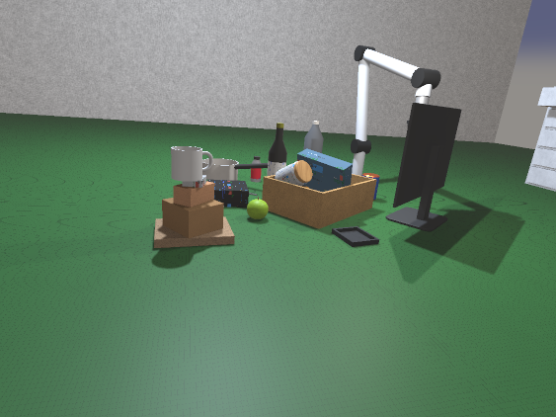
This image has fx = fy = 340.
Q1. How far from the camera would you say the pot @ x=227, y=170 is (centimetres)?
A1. 150.1

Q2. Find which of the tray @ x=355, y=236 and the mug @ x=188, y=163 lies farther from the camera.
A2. tray

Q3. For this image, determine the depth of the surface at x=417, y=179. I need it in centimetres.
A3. 114.8

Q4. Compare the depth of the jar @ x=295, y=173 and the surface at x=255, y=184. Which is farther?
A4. surface at x=255, y=184

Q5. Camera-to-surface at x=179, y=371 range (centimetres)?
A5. 49.1

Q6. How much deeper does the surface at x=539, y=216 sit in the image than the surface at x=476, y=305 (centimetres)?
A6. 72.6

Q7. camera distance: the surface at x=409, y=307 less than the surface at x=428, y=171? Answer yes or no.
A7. yes

